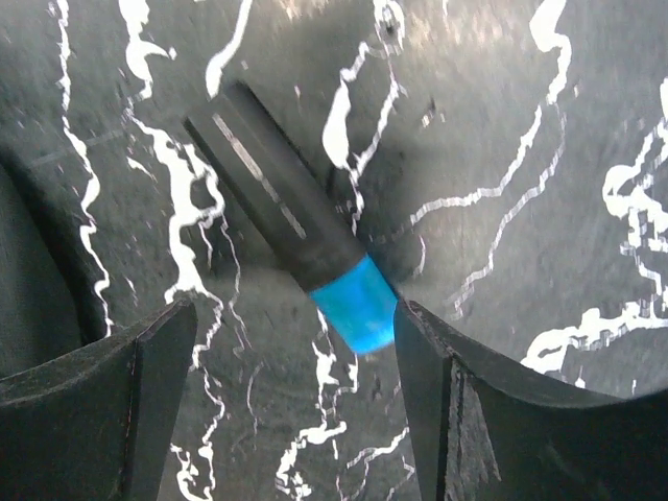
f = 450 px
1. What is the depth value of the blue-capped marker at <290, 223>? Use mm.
Approximately 152 millimetres.
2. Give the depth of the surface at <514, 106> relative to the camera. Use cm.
15.0 centimetres or so.
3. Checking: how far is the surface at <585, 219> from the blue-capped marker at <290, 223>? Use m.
That's roughly 0.105 metres.
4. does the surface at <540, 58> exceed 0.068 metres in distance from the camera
yes
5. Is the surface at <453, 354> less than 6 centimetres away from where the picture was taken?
no
